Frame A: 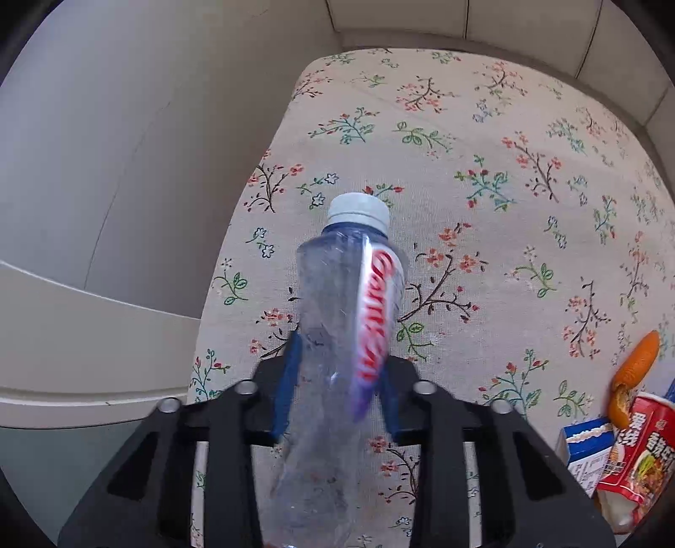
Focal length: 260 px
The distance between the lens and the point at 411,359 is 14.4 centimeters.
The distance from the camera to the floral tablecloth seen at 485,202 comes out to 15.4 centimeters.
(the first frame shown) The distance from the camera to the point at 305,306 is 11.6 centimeters.
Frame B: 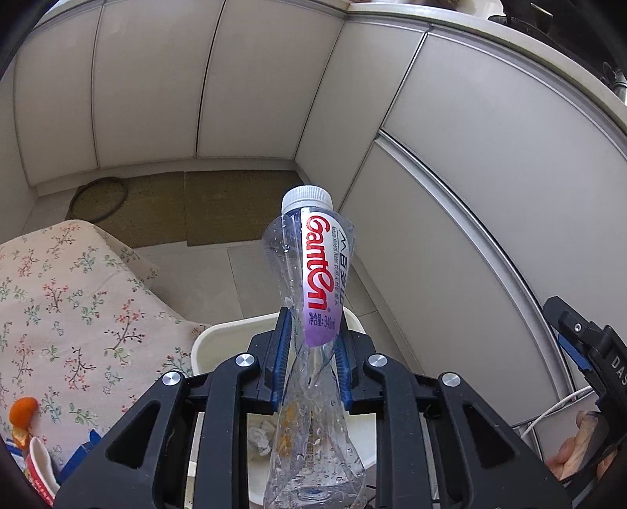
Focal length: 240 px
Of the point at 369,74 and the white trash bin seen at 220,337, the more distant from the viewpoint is the point at 369,74.
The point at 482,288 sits 36.1 centimeters from the camera.
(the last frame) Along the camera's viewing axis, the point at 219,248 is 66.5 centimeters out.
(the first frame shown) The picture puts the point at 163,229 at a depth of 25.5 centimeters.
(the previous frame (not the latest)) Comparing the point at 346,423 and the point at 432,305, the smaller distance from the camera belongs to the point at 346,423.
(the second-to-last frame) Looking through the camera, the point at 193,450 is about 6.2 centimeters away.
